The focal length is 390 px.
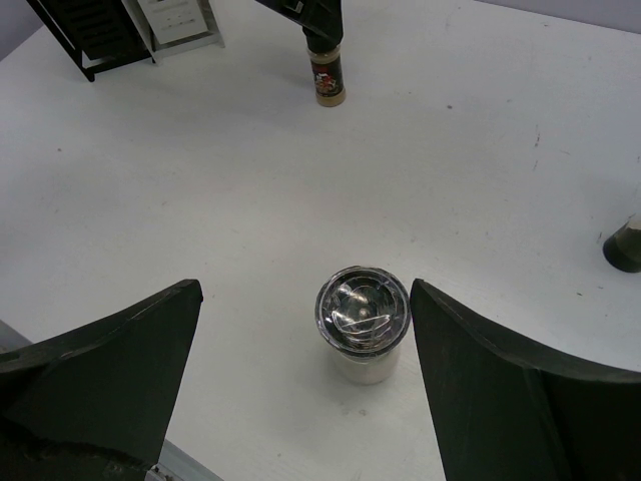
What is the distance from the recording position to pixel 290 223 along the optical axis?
445mm

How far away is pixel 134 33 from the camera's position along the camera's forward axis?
56.4cm

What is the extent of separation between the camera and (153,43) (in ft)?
1.91

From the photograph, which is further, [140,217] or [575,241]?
[140,217]

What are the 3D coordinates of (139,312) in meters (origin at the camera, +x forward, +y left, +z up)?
(0.107, 0.049, -0.018)

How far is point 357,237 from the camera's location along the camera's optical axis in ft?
1.40

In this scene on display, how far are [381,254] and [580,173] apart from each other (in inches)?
9.55

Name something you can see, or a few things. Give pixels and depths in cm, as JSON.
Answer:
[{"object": "cream shaker", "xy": [363, 323], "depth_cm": 25.6}]

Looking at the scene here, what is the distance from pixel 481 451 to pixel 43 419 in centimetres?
8.7

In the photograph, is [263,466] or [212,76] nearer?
[263,466]

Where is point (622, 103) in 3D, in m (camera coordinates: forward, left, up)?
(0.468, -0.364, 0.172)

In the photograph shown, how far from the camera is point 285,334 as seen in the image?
1.275ft

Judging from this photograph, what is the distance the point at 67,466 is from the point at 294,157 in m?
0.44

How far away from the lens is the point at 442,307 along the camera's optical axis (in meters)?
0.12

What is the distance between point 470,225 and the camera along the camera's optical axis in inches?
16.48

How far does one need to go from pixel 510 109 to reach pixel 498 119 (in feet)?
0.08

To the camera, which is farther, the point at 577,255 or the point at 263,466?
the point at 577,255

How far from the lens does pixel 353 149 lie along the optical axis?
0.48 meters
